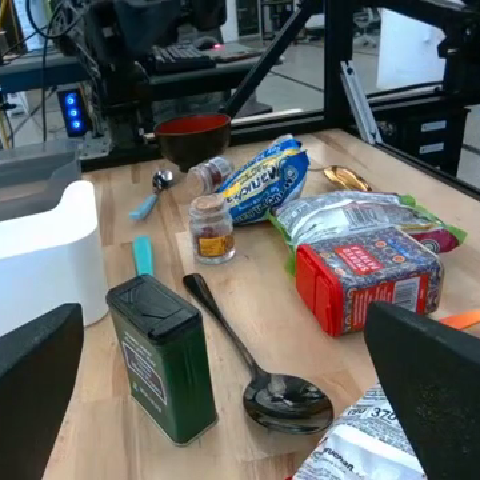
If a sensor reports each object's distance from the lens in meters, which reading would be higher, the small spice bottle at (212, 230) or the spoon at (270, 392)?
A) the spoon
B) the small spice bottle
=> B
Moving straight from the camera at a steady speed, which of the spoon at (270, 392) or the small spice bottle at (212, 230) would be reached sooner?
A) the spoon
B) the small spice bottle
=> A
